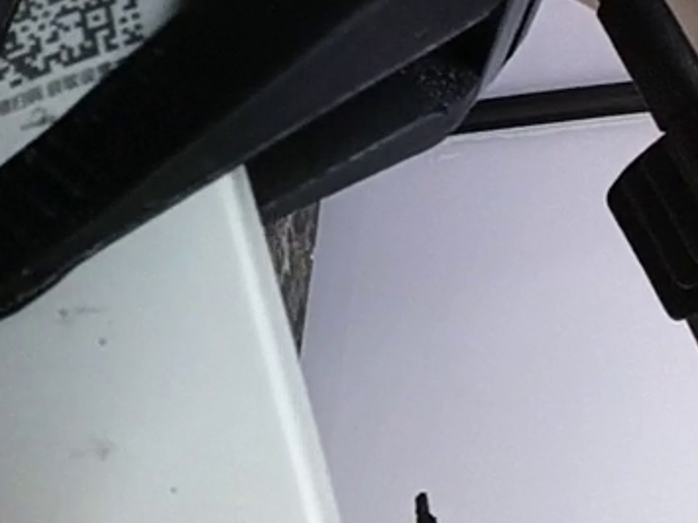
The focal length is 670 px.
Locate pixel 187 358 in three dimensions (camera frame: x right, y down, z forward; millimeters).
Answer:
(-15, 9, 62)

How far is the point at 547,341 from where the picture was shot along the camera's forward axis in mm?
695

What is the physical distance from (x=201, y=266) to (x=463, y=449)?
0.646m

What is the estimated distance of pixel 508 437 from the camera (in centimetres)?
66.0

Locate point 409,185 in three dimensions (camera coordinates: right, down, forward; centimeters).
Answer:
(7.6, -9.3, 83.2)

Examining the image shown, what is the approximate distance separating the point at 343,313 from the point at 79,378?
715 millimetres

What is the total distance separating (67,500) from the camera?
6.0 cm

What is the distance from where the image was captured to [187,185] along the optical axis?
6.0 centimetres

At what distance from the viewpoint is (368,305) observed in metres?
0.771

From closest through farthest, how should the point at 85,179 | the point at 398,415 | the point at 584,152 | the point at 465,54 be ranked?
the point at 85,179 → the point at 465,54 → the point at 398,415 → the point at 584,152

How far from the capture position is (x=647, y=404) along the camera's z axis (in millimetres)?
631

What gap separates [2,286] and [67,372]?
0.42 inches

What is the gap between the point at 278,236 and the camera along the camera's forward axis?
683 mm

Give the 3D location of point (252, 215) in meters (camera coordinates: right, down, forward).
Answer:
(-0.010, -0.005, 0.067)

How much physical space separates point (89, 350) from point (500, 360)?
2.199 feet

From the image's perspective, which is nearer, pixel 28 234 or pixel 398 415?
pixel 28 234

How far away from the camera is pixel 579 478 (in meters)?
0.620

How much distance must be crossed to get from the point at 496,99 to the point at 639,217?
78.2cm

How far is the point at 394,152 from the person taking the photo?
9.8 centimetres

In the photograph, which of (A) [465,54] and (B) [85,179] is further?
(A) [465,54]

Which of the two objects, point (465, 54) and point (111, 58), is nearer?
point (111, 58)

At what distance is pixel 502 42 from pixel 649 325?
661mm

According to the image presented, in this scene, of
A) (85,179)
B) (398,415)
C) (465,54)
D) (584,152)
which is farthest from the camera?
(584,152)
